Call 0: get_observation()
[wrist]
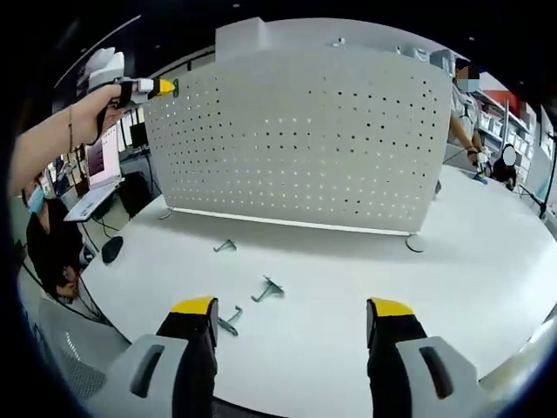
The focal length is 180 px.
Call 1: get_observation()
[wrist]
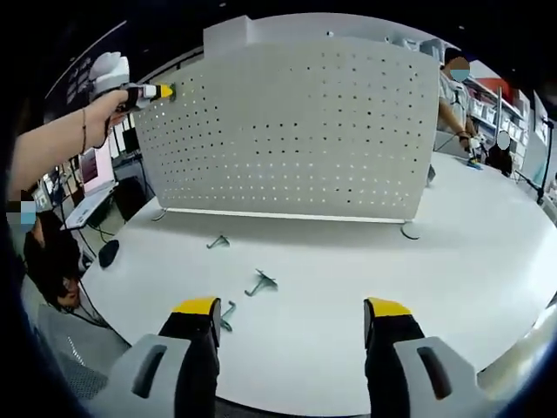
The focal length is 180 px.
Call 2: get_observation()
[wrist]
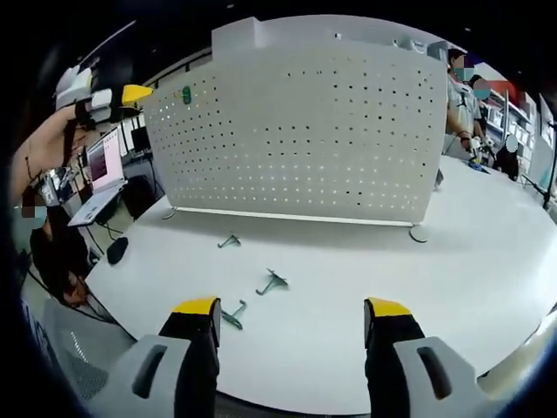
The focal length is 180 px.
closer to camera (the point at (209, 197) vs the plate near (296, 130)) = plate near (296, 130)
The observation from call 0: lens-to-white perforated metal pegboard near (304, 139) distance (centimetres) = 31.0
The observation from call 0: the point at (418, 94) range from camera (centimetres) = 20.8
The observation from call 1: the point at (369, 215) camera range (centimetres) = 37.8
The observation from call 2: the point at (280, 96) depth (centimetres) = 27.8
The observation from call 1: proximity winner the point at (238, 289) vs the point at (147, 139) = point at (238, 289)
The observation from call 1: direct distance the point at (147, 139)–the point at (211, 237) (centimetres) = 32.9
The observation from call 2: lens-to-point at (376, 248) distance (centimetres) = 32.5
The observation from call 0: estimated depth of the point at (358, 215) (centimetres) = 37.1
